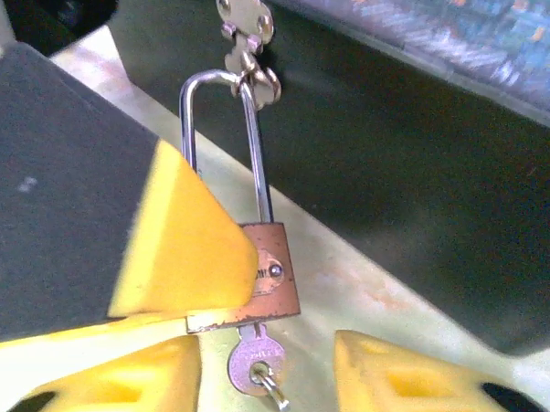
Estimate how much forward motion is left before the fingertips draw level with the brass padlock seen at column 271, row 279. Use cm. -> 0.6 cm
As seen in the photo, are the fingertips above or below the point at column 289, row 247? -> below
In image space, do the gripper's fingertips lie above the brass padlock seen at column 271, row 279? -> no
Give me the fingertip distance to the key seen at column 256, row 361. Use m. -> 0.004 m
